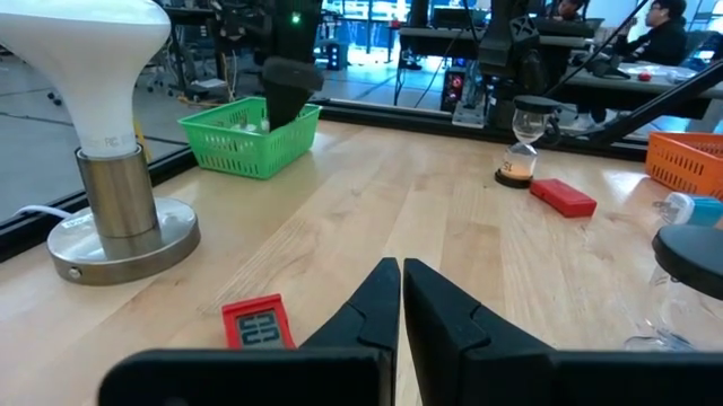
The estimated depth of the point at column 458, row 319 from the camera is 2.7 in.
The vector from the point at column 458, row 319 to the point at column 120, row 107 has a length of 10.0 in.
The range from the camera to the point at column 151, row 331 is 8.3 in.
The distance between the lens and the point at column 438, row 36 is 36.9 in.
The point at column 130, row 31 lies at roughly 7.8 in from the camera.
